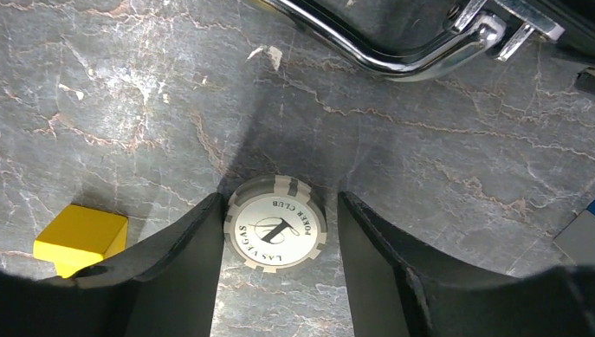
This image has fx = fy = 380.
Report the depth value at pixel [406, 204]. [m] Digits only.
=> 0.156
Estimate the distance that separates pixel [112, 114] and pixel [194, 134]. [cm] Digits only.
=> 3.1
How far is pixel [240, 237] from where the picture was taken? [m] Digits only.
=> 0.145
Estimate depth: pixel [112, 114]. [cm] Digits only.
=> 13.5
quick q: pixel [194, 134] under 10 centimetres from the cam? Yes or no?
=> no
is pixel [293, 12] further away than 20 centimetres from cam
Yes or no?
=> no
